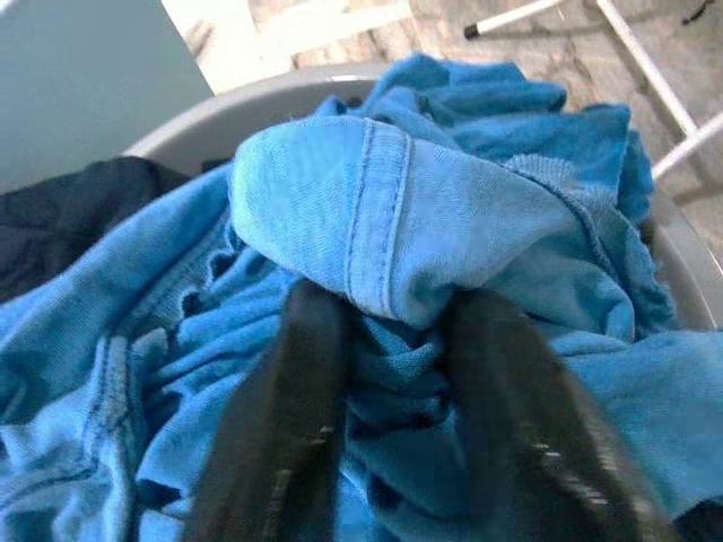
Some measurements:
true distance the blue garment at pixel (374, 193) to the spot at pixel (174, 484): 7.6 cm
